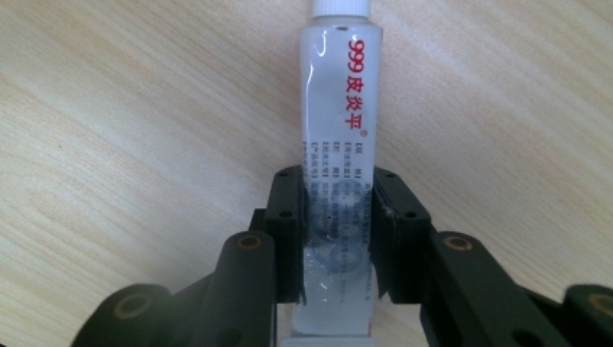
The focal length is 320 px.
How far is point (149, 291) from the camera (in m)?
0.060
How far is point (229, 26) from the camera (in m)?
0.091
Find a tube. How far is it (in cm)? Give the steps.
Position in the image: (340, 130)
Edge pixels: (304, 172), (373, 175)
Apparent size = sqrt((373 - 304)**2 + (175 - 172)**2) = 69 px
Physical size ~ 1.8 cm
Depth = focal length * physical size / apparent size = 320 * 1.8 / 69 = 8.3 cm
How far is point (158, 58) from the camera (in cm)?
9.4
